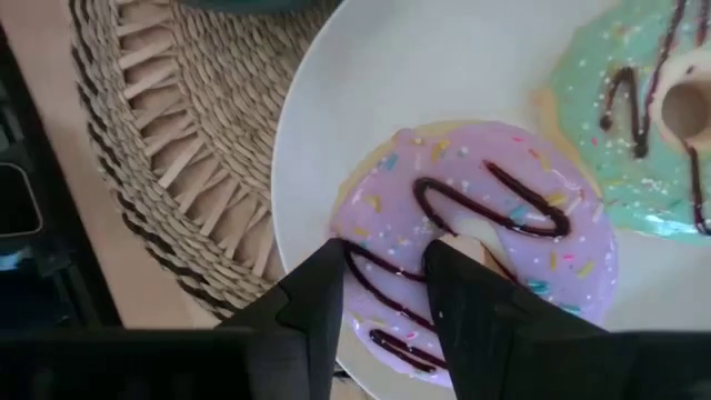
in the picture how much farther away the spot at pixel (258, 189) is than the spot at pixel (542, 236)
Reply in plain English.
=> Approximately 3.3 in.
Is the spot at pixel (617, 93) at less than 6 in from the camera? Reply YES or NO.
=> YES.
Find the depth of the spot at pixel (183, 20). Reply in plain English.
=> It's roughly 7.2 in from the lens.
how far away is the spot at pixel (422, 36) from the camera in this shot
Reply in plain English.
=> It's about 5.8 in away.
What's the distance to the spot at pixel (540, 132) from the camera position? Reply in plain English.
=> 5.0 in, roughly.
